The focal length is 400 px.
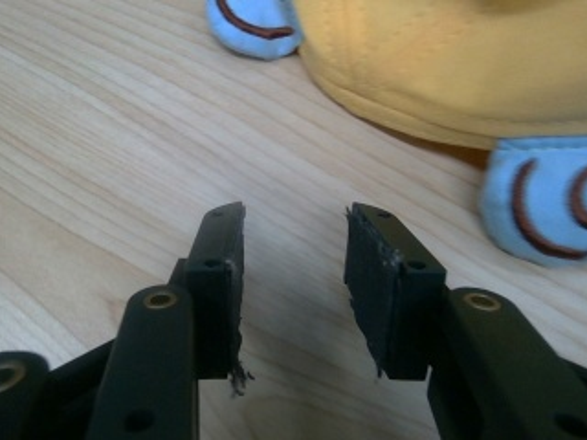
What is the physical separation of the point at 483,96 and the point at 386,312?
7.1 cm

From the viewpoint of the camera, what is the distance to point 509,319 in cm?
6.7

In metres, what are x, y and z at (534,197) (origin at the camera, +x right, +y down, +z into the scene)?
(0.063, -0.006, 0.110)

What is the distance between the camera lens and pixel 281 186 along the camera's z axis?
0.421ft

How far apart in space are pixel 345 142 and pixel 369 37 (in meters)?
0.033

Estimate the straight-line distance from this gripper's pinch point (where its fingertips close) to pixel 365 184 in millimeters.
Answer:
36

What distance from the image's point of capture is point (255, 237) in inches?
4.73

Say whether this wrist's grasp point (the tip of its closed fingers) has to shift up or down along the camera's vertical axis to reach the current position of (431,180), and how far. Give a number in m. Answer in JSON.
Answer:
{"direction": "up", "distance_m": 0.019}

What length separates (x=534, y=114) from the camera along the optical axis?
4.26 inches

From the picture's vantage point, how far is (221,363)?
0.248 feet

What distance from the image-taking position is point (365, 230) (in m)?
0.088

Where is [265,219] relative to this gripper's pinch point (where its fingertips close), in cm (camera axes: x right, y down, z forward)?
(-0.7, -0.7, 1.0)

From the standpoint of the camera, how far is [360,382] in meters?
0.104

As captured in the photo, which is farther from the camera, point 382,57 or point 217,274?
point 382,57

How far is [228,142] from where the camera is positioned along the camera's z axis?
5.31 inches

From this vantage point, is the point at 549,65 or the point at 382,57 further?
the point at 382,57

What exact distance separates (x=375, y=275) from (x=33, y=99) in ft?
0.450

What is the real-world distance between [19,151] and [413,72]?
13.1cm

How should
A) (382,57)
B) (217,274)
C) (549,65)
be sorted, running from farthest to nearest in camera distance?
(382,57)
(549,65)
(217,274)

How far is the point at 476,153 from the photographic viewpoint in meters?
0.139

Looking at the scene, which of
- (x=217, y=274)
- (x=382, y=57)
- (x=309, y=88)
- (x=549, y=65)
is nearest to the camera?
(x=217, y=274)

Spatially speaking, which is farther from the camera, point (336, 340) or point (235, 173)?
point (235, 173)

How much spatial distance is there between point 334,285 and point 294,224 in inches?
0.86

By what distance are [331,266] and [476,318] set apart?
5.4cm

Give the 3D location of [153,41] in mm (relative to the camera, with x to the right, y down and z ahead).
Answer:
(-56, -72, 155)

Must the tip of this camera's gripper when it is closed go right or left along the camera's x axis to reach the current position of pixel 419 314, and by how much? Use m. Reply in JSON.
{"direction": "right", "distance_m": 0.024}

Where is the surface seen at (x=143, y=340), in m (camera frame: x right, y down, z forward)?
(-0.023, 0.018, 0.058)
